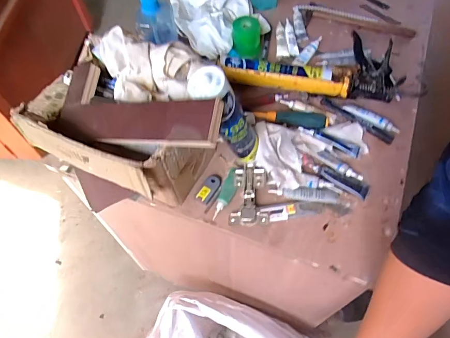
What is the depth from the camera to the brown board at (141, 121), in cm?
44.6
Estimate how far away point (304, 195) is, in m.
0.54
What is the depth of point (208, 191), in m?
0.56
